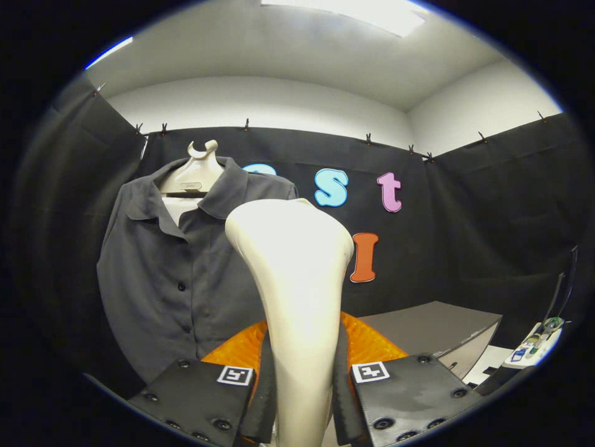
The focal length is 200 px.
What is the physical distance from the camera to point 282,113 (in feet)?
6.066

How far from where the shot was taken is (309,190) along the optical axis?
1.102 m

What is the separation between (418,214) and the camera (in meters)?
1.220

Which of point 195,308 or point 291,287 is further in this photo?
point 195,308

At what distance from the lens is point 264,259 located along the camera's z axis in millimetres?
116

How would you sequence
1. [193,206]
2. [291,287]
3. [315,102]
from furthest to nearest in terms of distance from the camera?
[315,102] → [193,206] → [291,287]

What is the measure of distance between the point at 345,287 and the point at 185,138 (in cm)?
146.2

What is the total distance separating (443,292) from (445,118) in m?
2.061

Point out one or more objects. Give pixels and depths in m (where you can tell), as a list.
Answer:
- dark grey button-up shirt (175, 279): 0.308 m
- cream-white garment steamer (296, 279): 0.110 m
- pale hanger (194, 174)

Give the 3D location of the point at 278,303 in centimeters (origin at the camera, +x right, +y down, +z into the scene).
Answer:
(-1.1, 5.0, 10.4)

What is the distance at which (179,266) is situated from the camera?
317mm

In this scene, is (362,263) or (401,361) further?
(362,263)

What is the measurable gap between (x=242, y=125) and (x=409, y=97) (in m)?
2.285

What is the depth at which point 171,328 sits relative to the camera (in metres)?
0.277

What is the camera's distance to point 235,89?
1.813 m

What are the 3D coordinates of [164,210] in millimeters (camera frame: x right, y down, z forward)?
(-257, -31, 332)

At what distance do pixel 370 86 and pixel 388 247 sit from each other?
2373 millimetres

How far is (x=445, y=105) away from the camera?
1.434 metres
